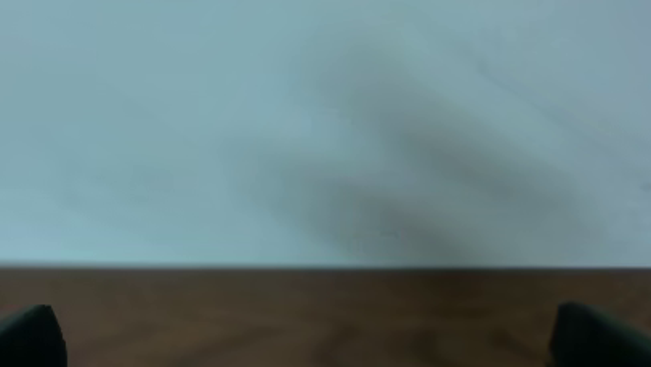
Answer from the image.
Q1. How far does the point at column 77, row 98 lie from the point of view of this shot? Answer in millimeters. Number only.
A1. 365

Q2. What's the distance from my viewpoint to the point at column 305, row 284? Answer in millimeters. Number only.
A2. 536

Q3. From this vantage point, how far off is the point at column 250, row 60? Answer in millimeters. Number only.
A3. 344

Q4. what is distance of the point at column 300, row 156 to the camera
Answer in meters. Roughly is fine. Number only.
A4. 0.42

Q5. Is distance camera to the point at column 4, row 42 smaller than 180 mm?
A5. No

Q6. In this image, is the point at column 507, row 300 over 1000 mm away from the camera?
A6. No

